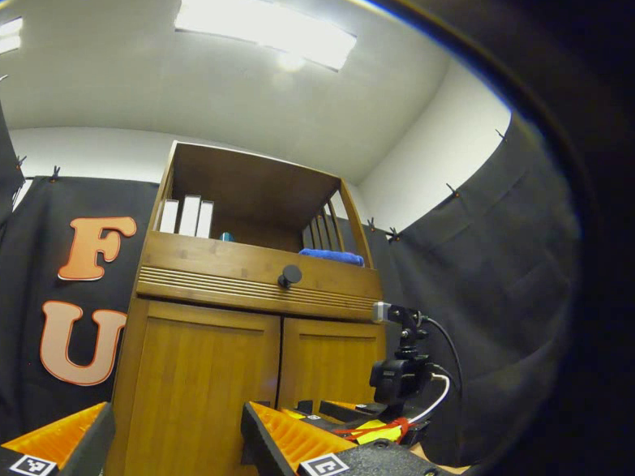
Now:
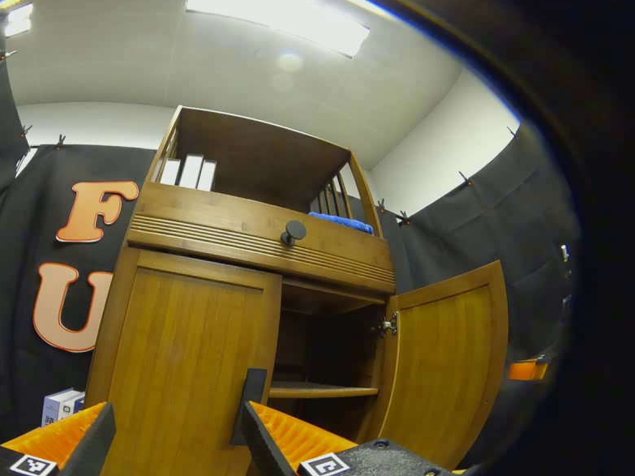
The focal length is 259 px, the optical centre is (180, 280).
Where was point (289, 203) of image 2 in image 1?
[283, 235]
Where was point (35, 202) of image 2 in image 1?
[34, 237]
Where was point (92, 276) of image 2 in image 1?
[96, 314]
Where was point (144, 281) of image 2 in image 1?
[155, 330]
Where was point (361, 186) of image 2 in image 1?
[350, 210]
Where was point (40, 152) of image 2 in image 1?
[36, 184]
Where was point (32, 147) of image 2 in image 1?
[27, 178]
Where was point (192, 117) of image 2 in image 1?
[187, 153]
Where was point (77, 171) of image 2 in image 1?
[74, 205]
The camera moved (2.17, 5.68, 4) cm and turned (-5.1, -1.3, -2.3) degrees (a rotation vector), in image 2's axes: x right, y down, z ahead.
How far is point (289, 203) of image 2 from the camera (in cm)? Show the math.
Match in image 1: (283, 235)
Lens distortion: too large to triangulate
Estimated depth ≈ 97.2 cm
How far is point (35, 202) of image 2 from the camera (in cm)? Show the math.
Match in image 1: (34, 237)
Lens distortion: too large to triangulate
Estimated depth ≈ 93.9 cm
